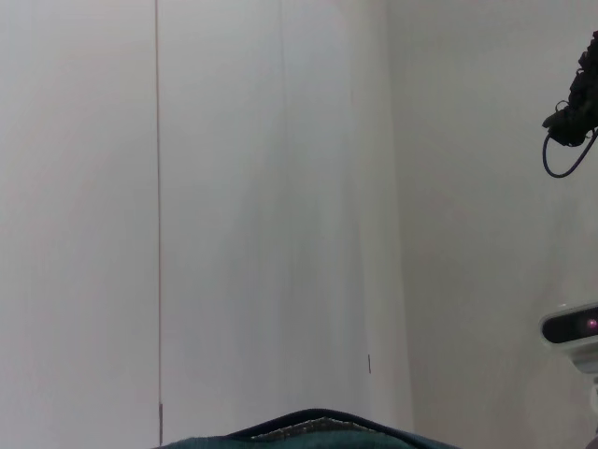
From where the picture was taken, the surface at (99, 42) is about 23.7 inches away.
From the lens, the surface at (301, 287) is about 38.4 inches away.
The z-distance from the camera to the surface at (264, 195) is 35.2 inches.
